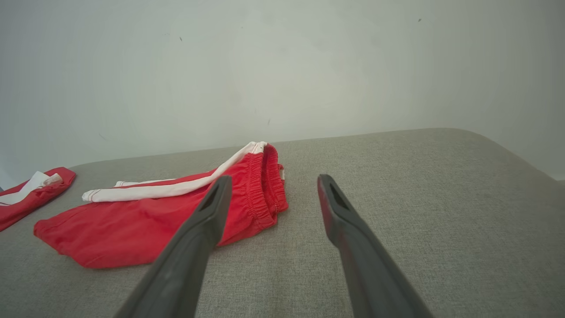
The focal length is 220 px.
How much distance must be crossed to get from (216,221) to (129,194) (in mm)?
305

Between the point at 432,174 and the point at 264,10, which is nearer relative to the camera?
the point at 432,174

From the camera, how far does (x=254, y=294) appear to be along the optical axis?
189 millimetres

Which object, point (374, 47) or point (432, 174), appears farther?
point (374, 47)

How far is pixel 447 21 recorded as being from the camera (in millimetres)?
435

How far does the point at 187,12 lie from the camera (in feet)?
1.593

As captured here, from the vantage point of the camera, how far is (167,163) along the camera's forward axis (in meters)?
0.436

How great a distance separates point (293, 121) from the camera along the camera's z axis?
58.5 centimetres

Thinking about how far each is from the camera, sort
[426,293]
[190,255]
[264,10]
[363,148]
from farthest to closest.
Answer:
1. [264,10]
2. [363,148]
3. [426,293]
4. [190,255]

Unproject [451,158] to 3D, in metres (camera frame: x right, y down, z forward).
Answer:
(0.253, -0.023, 0.313)

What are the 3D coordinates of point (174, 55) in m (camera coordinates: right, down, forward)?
(-0.271, -0.298, 0.534)

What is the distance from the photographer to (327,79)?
1.714ft

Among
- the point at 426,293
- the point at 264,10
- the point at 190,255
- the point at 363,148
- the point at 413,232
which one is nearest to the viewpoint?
the point at 190,255

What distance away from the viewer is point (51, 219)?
0.882ft

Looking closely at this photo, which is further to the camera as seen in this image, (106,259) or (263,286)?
(106,259)

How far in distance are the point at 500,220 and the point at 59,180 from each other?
0.714 meters

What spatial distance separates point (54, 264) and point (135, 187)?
133 mm

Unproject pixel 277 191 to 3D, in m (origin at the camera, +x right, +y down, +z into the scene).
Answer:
(-0.005, 0.020, 0.249)

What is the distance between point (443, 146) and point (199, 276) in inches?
16.16

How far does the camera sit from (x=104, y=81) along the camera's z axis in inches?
23.02

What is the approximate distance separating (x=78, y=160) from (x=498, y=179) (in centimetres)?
109.7

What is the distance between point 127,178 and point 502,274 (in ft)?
1.753

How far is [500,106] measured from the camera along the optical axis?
499 mm
